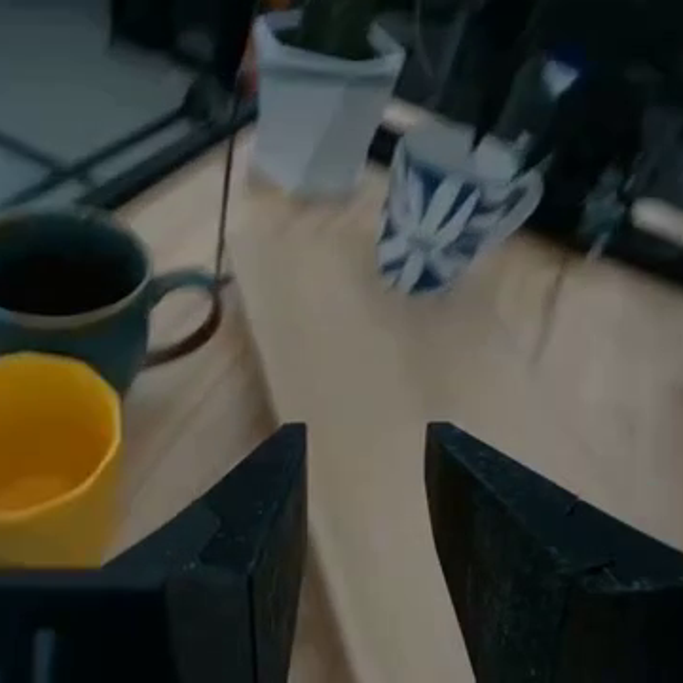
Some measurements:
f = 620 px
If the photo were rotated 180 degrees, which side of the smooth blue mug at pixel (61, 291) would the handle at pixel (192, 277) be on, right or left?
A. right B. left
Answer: B
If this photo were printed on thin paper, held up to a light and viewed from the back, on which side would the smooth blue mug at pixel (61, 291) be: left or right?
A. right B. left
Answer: A
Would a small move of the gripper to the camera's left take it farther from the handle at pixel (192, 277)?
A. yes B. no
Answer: B
